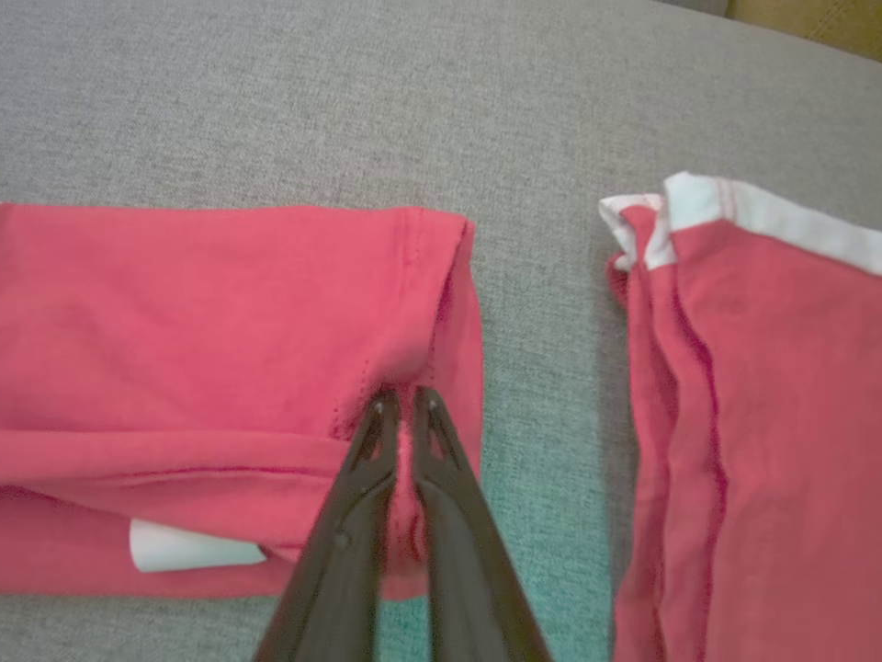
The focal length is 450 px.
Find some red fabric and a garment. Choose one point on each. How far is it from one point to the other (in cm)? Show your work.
Red fabric: pixel (94, 366), depth ≈ 11.1 cm
Garment: pixel (808, 318), depth ≈ 10.9 cm
Gap in the image plane ≈ 17.8 cm
Depth gap = 11.1 − 10.9 = 0.2 cm
Straight-line distance = √(gap in the image plane² + depth gap²) = √(17.8² + 0.2²) = 17.8 cm
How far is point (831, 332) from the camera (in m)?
0.11
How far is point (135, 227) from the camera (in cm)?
12.9
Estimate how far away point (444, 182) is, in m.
0.15
